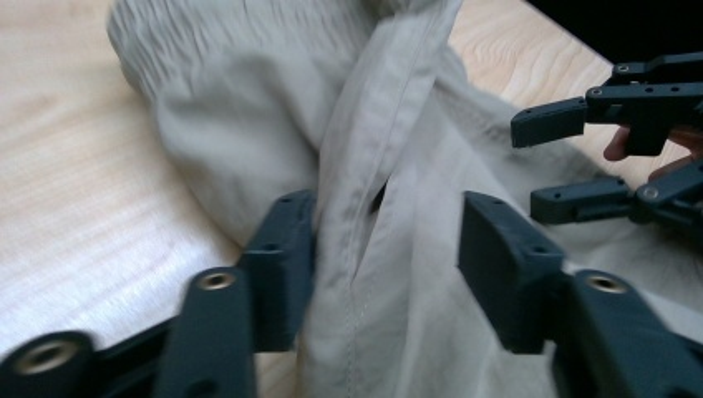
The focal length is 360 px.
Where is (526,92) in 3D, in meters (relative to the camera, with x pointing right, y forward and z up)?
(0.145, 0.298, 0.089)

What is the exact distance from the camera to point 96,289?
0.411ft

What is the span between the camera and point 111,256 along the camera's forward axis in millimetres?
132

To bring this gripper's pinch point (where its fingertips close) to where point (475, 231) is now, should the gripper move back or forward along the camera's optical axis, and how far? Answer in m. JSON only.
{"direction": "back", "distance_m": 0.021}

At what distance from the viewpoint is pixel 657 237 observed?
22.3 centimetres

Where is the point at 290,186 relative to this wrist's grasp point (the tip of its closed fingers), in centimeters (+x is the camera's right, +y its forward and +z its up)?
(-3.4, 3.2, 1.3)

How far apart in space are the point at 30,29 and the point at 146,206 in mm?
121

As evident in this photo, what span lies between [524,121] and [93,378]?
222mm

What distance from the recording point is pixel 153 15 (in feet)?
0.504

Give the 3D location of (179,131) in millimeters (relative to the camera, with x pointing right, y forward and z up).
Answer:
(-70, 145, 27)

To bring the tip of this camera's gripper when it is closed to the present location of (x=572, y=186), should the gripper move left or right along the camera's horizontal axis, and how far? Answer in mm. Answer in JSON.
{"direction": "right", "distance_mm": 96}

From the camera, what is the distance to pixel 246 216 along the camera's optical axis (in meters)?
0.135

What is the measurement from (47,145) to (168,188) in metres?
0.051

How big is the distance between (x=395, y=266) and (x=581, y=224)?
13.1 cm

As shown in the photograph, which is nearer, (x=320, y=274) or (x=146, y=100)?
(x=320, y=274)

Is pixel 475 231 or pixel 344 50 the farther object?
pixel 344 50

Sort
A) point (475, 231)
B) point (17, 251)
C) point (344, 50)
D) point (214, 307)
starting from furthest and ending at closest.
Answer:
1. point (344, 50)
2. point (17, 251)
3. point (475, 231)
4. point (214, 307)

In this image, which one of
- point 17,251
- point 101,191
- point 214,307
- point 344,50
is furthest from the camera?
point 344,50

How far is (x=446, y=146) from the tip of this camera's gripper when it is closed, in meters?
0.118

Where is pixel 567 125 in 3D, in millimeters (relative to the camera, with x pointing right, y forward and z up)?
(126, 209, 43)

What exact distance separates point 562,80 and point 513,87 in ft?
0.248

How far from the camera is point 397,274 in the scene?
0.152m

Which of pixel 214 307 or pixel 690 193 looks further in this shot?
pixel 690 193

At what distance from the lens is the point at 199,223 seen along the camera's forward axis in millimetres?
149

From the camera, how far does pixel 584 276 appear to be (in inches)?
2.68

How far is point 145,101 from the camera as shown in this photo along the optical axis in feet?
0.574

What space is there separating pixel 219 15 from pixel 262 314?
0.478 ft
